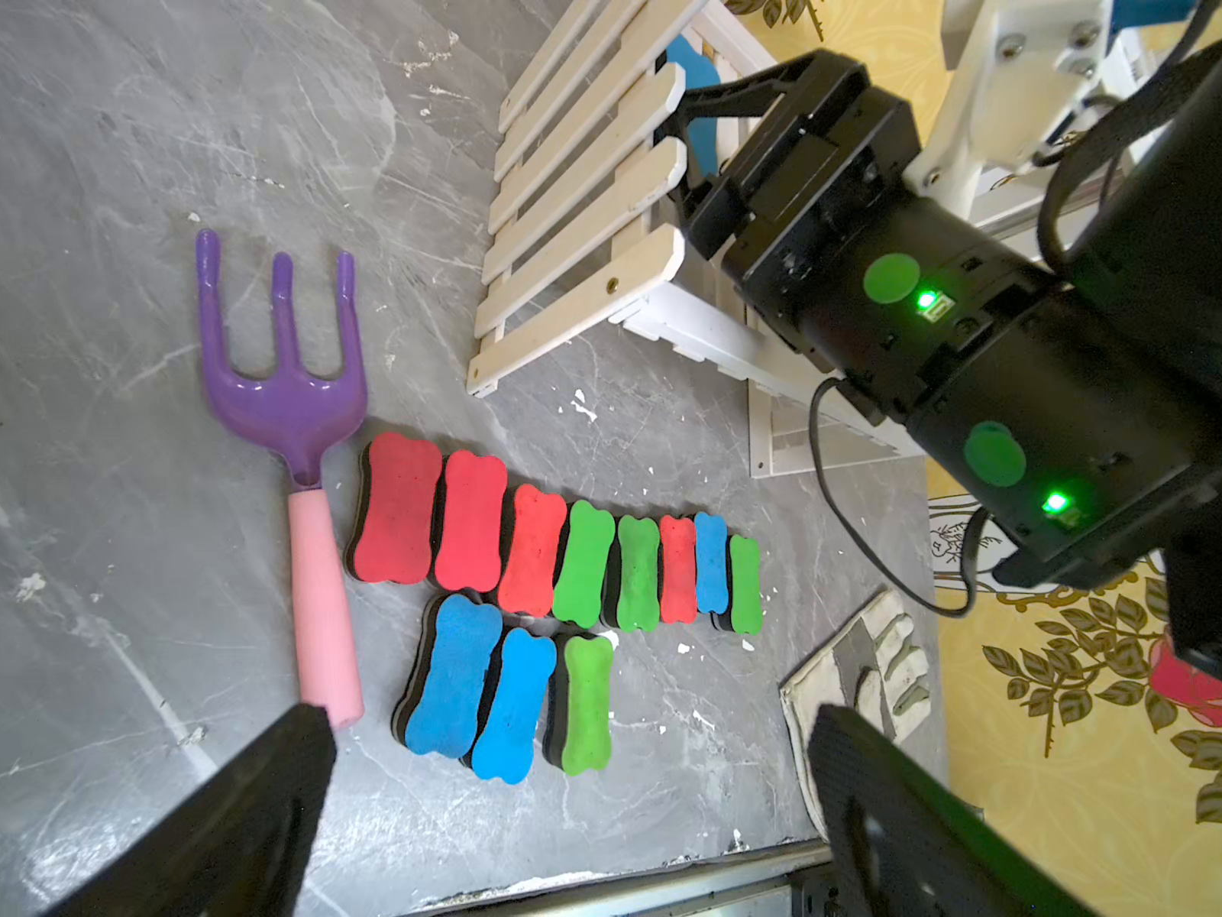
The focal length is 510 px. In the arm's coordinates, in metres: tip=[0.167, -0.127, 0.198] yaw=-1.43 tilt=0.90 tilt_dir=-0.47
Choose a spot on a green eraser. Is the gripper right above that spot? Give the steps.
Green eraser: at (593, 523)
Spot straight below the gripper: (338, 638)
Error right in the image ≈ 0.154 m
Error up in the image ≈ 0.056 m
Image right, in the arm's axes = (cos(yaw), sin(yaw)) = (cos(-1.43), sin(-1.43)) = (0.140, -0.990)
Image up, in the arm's axes = (-sin(yaw), cos(yaw)) = (0.990, 0.140)
Move = error right × image right + error up × image up = 0.154 × (0.140, -0.990) + 0.056 × (0.990, 0.140) = (0.077, -0.145) m
Goal = tip + move = (0.167, -0.127) + (0.077, -0.145) = (0.244, -0.272) m
Length of the move = √(0.077² + (-0.145)²) = 0.164 m
Lined up (within 0.02 m)? 0.164 ≥ 0.02, so no
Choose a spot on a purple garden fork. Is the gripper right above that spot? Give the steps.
Purple garden fork: at (292, 412)
Spot straight below the gripper: (338, 638)
Error right in the image ≈ -0.027 m
Error up in the image ≈ 0.100 m
Image right, in the arm's axes = (cos(yaw), sin(yaw)) = (cos(-1.43), sin(-1.43)) = (0.140, -0.990)
Image up, in the arm's axes = (-sin(yaw), cos(yaw)) = (0.990, 0.140)
Move = error right × image right + error up × image up = -0.027 × (0.140, -0.990) + 0.100 × (0.990, 0.140) = (0.095, 0.041) m
Goal = tip + move = (0.167, -0.127) + (0.095, 0.041) = (0.262, -0.086) m
Length of the move = √(0.095² + 0.041²) = 0.103 m
Lined up (within 0.02 m)? 0.103 ≥ 0.02, so no
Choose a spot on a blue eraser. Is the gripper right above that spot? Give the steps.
Blue eraser: at (526, 657)
Spot straight below the gripper: (338, 638)
Error right in the image ≈ 0.105 m
Error up in the image ≈ -0.018 m
Image right, in the arm's axes = (cos(yaw), sin(yaw)) = (cos(-1.43), sin(-1.43)) = (0.140, -0.990)
Image up, in the arm's axes = (-sin(yaw), cos(yaw)) = (0.990, 0.140)
Move = error right × image right + error up × image up = 0.105 × (0.140, -0.990) + (-0.018) × (0.990, 0.140) = (-0.003, -0.106) m
Goal = tip + move = (0.167, -0.127) + (-0.003, -0.106) = (0.164, -0.233) m
Length of the move = √((-0.003)² + (-0.106)²) = 0.106 m
Lined up (within 0.02 m)? 0.106 ≥ 0.02, so no
